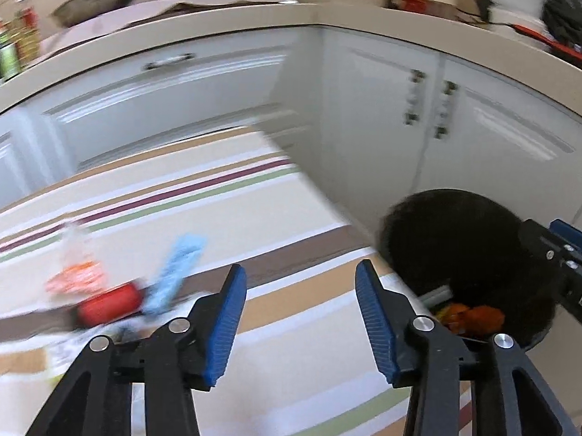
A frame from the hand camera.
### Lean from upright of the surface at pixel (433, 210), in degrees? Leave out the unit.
13

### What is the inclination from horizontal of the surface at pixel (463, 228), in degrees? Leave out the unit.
72

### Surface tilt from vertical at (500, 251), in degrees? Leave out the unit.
13

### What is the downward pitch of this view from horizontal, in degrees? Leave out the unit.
43

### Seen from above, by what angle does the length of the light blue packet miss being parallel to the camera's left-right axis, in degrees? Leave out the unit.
80

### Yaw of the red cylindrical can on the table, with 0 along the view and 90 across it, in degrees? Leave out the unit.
62

